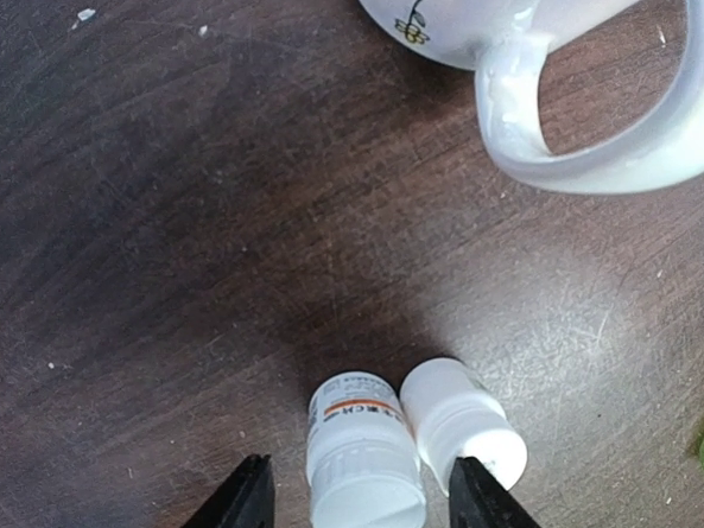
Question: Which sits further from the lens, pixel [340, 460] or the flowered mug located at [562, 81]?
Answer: The flowered mug located at [562, 81].

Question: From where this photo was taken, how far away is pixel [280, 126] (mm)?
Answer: 126 mm.

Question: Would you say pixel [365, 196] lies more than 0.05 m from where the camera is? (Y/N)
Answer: Y.

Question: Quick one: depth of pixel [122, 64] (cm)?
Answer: 11.8 cm.

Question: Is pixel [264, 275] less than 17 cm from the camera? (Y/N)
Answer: Y.

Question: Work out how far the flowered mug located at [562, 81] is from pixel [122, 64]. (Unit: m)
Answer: 0.166 m.

